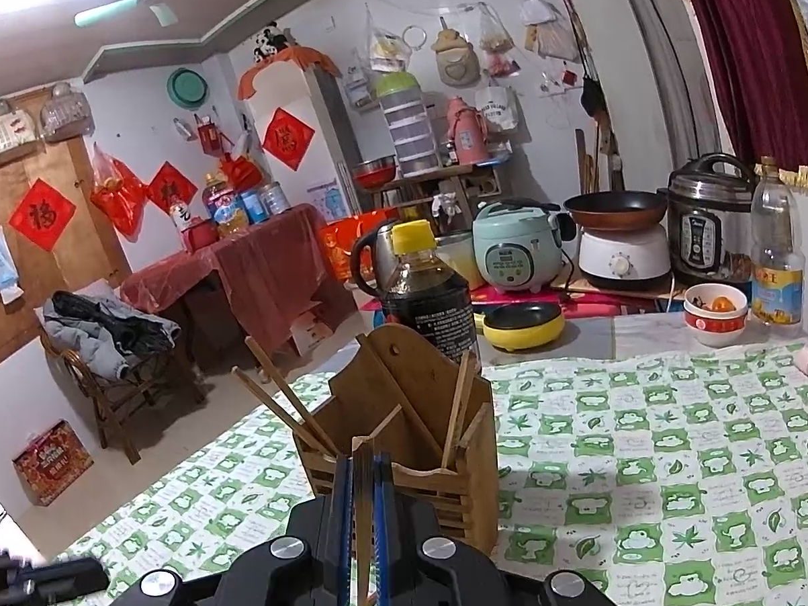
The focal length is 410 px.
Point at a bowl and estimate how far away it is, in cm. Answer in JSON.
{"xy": [712, 328], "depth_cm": 46.3}
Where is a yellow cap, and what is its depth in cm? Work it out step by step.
Pixel: (410, 236)
Endpoints: (392, 240), (432, 232)
Apparent size = sqrt((432 - 392)^2 + (240 - 232)^2) = 41 px
Physical size: about 3.2 cm
Depth = focal length * physical size / apparent size = 410 * 3.2 / 41 = 32.0 cm
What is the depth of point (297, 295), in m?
2.16
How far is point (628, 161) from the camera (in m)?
1.64
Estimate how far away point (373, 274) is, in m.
1.21
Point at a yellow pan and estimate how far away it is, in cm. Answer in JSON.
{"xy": [529, 324], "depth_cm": 66.7}
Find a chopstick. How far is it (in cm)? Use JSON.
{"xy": [309, 421], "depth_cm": 32.8}
